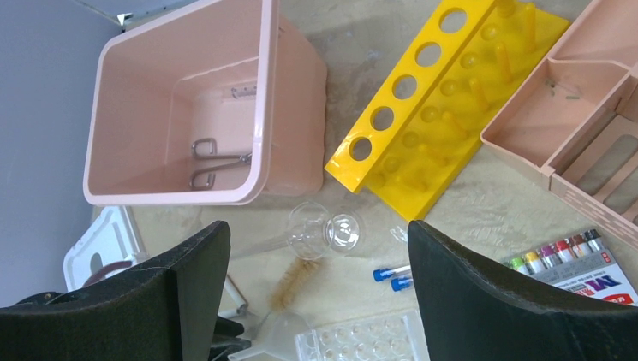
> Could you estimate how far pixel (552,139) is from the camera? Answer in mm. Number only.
326
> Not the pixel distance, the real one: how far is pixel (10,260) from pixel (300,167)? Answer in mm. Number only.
614
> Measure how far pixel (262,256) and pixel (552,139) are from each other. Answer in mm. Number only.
347
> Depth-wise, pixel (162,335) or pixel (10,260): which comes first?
pixel (162,335)
